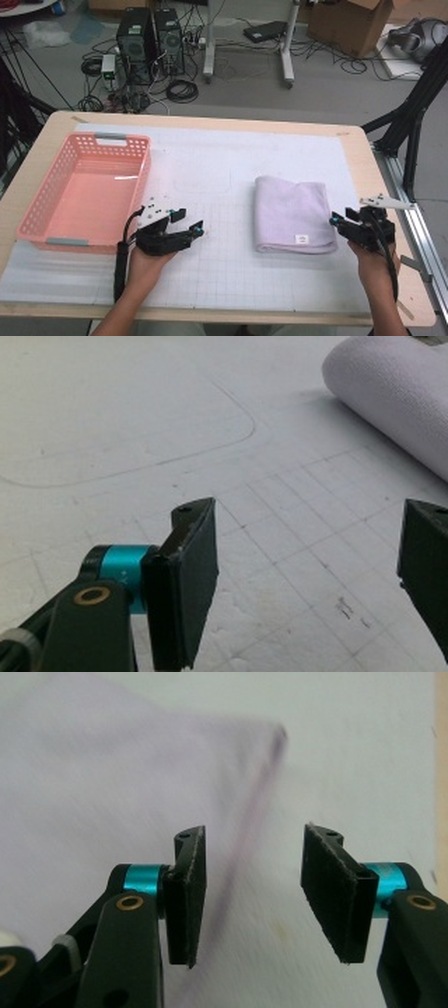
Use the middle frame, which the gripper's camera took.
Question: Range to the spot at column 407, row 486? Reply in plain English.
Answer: Looks like 20.7 centimeters.

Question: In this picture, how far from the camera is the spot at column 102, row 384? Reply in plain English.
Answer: Depth: 24.2 centimeters.

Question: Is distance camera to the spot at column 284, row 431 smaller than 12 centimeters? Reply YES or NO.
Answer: NO

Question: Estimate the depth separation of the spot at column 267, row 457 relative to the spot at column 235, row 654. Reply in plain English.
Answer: The spot at column 267, row 457 is farther by 8.7 centimeters.

